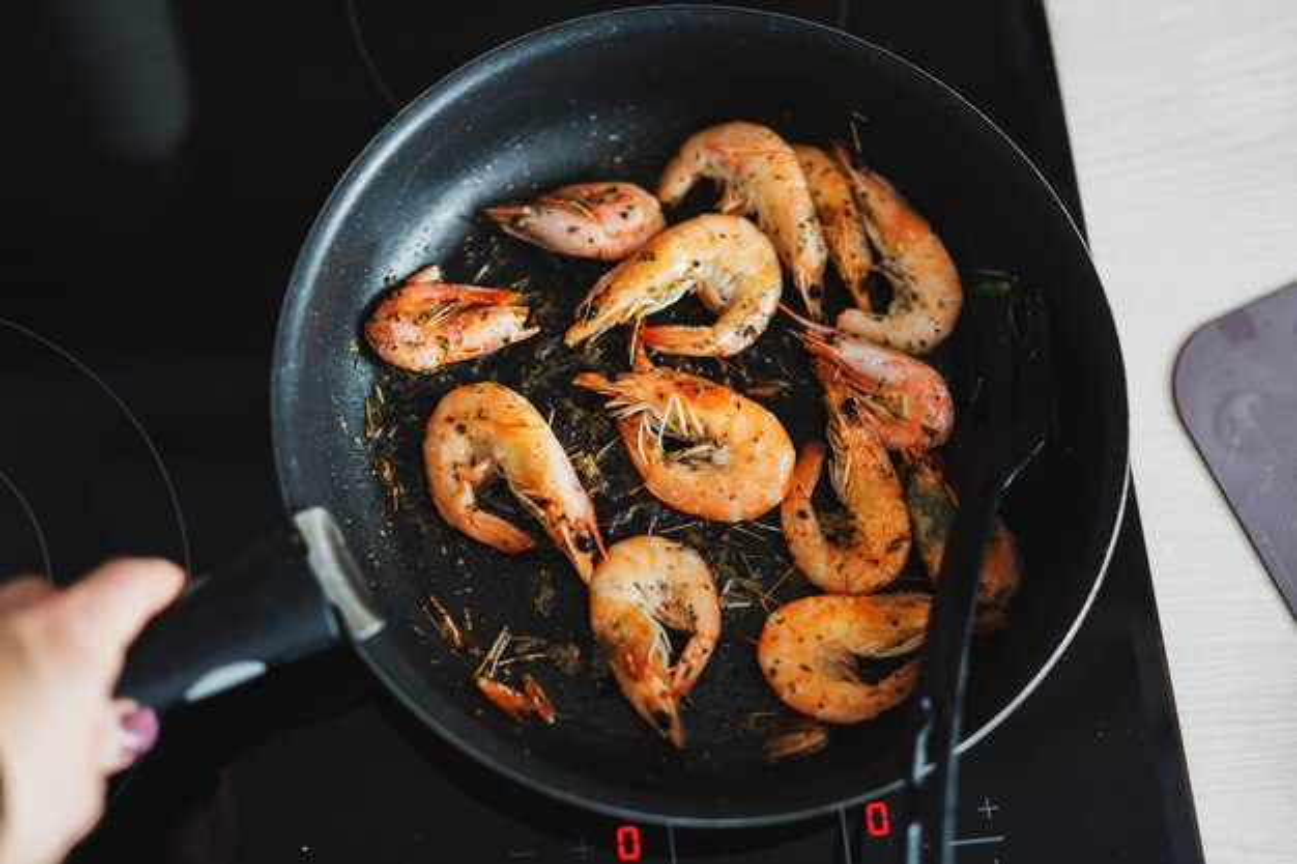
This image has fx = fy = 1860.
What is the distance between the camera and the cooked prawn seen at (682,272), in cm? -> I'd estimate 64.6 cm.
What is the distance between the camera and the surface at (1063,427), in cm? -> I'd estimate 62.4 cm.
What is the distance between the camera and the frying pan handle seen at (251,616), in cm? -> I'd estimate 54.1 cm.
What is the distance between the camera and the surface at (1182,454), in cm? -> I'd estimate 62.6 cm.
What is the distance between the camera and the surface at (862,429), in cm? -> I'd estimate 63.1 cm.
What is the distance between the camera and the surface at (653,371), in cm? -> I'd estimate 63.8 cm.
